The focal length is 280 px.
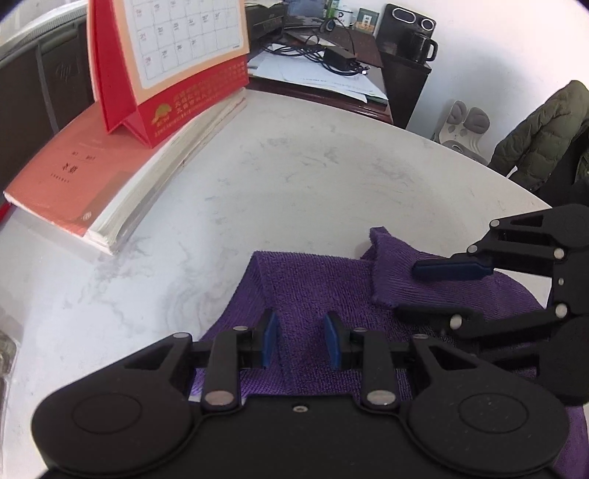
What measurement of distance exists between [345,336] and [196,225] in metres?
0.15

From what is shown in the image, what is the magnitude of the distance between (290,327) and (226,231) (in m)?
0.09

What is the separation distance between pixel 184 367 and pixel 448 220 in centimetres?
26.3

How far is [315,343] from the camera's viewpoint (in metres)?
0.15

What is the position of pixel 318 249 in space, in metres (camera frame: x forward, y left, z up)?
(0.205, -0.013, 0.003)

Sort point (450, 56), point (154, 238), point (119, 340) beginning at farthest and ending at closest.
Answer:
point (450, 56) → point (154, 238) → point (119, 340)

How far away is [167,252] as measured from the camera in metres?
0.18

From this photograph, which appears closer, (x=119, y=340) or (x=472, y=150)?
(x=119, y=340)

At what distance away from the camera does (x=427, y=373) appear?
67 millimetres

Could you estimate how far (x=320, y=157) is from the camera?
0.885 feet

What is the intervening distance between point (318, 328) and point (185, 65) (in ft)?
0.79

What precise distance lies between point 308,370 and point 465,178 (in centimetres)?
31.1

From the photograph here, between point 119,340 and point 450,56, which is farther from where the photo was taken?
point 450,56

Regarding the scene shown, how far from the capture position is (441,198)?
269mm

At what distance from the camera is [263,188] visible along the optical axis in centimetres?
23.2

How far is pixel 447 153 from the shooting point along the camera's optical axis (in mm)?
332

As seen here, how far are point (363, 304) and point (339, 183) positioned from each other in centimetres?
12.8

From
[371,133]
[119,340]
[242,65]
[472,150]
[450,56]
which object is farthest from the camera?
[472,150]

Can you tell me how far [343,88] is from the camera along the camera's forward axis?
17.03 inches

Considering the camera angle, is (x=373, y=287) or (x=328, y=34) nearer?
(x=373, y=287)

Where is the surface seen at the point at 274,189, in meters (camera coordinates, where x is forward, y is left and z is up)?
(0.232, 0.023, 0.054)

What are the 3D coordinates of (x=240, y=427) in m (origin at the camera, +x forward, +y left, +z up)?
(0.052, 0.013, -0.039)

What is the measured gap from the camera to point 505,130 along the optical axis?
1385mm
